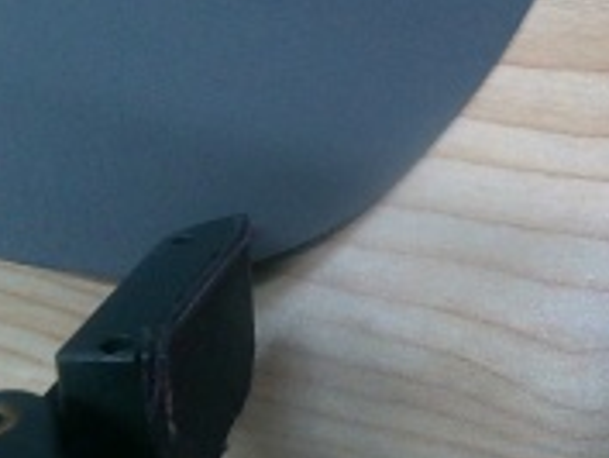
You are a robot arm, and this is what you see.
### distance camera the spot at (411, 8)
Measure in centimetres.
Approximately 14.2 centimetres.

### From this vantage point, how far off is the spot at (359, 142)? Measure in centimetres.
13.0 centimetres or so.

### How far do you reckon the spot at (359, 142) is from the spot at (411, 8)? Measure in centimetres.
3.1 centimetres

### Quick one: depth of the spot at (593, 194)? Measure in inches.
About 4.8 inches from the camera.

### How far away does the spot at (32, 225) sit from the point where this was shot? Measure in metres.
Roughly 0.131 metres from the viewpoint.

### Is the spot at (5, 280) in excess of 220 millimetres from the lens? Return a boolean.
false

